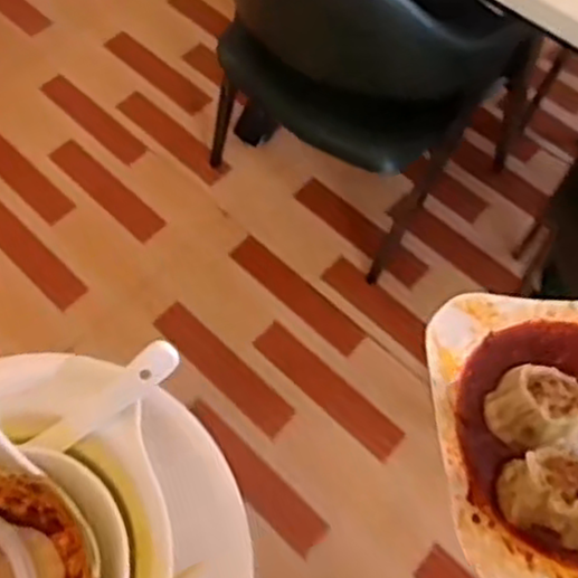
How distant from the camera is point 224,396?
1.483 meters

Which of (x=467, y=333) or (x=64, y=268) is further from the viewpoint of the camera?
(x=64, y=268)

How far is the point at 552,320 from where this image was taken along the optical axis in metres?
0.498

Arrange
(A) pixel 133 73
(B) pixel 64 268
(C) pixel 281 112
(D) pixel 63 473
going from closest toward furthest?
(D) pixel 63 473 → (C) pixel 281 112 → (B) pixel 64 268 → (A) pixel 133 73

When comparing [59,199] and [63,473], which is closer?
[63,473]

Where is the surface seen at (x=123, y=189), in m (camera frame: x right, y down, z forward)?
(-0.361, -0.217, 1.729)

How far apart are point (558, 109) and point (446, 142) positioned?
23.88 inches

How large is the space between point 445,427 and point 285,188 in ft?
4.418

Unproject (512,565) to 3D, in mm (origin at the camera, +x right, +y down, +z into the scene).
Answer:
(103, 126, 418)

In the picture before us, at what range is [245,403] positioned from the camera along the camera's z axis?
5.008 ft

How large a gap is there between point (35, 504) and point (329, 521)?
1.095 metres

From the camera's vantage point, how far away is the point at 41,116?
1.804m

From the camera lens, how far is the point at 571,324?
496 millimetres

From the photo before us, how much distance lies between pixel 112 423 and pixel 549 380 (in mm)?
228

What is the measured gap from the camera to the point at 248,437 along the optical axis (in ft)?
4.846

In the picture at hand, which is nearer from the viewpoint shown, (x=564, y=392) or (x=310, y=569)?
(x=564, y=392)

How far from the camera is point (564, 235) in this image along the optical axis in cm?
102.9

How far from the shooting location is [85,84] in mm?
1869

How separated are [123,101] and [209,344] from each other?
649 millimetres

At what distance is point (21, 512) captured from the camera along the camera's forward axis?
0.414 m

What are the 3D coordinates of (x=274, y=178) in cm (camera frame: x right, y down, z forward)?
(-3.4, -24.7, 177.8)

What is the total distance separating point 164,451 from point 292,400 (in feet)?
3.598

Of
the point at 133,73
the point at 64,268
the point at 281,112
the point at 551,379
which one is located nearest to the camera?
the point at 551,379
